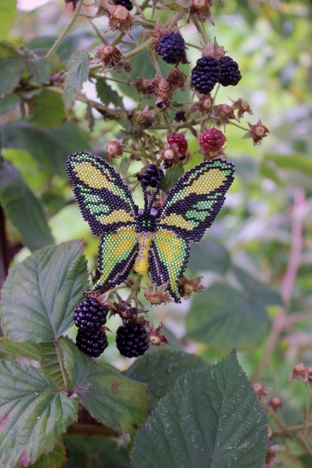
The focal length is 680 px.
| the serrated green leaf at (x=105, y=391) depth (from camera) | 35.5 centimetres |
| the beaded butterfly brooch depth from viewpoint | 36.6 centimetres |
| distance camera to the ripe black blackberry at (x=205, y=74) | 35.1 centimetres |
